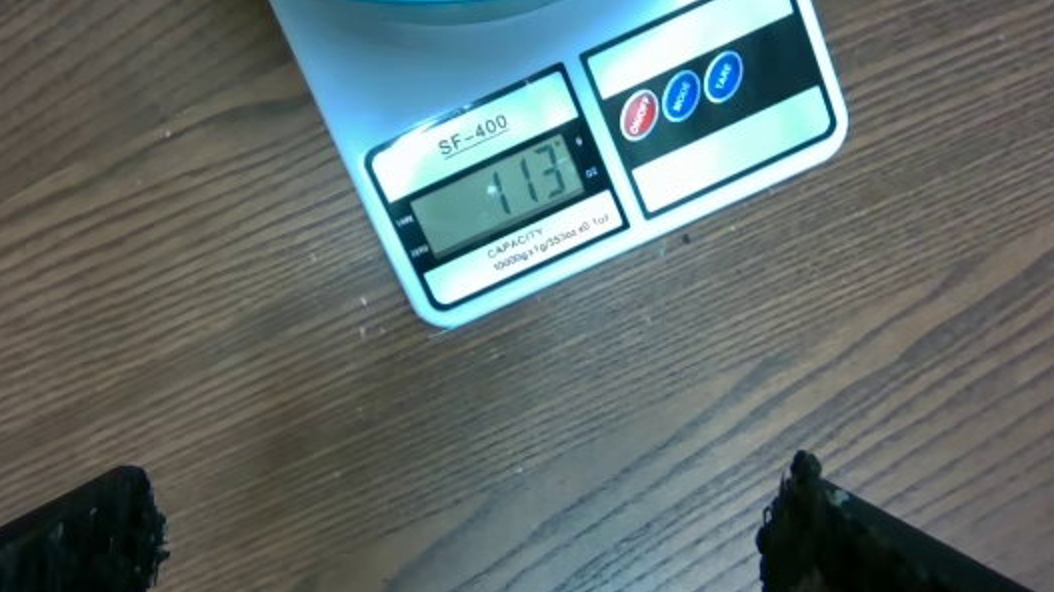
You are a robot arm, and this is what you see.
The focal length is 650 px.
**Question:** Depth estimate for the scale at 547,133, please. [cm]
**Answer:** 20.3

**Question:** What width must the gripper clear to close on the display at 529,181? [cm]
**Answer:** 1.9

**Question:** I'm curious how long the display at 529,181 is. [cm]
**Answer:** 5.2

